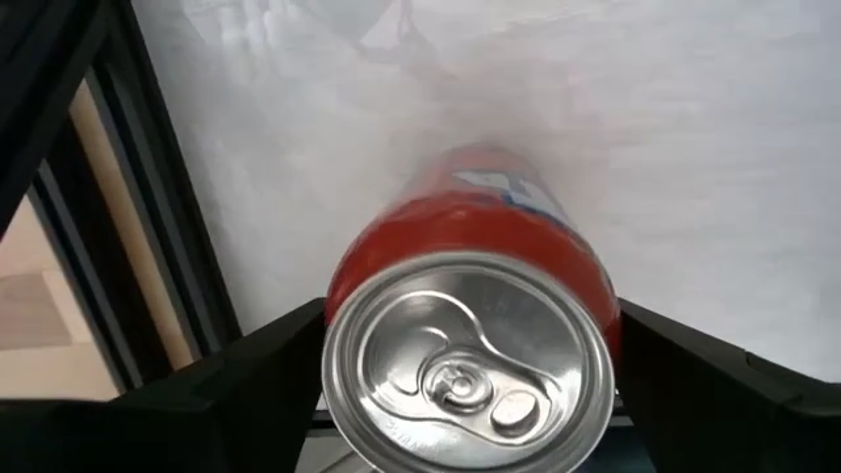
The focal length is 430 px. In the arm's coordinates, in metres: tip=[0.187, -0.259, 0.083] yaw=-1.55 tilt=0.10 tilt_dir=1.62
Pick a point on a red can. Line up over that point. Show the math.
Red can: at (469, 343)
Going straight down, the gripper lands at: (463, 314)
Error right in the image: about 0.001 m
Error up in the image: about 0.011 m (as if seen from straight overhead; perspective puts the point's pixel below the landing spot)
Image right, in the arm's axes = (cos(yaw), sin(yaw)) = (cos(-1.55), sin(-1.55)) = (0.021, -1.000)
Image up, in the arm's axes = (-sin(yaw), cos(yaw)) = (1.000, 0.021)
Move = error right * image right + error up * image up = 0.001 * (0.021, -1.000) + 0.011 * (1.000, 0.021) = (0.011, -0.001) m
Target = tip + move = (0.187, -0.259) + (0.011, -0.001) = (0.198, -0.260) m
Distance to move = sqrt(0.011^2 + (-0.001)^2) = 0.011 m
Lined up before the move (within 0.02 m)? 0.011 < 0.02, so yes
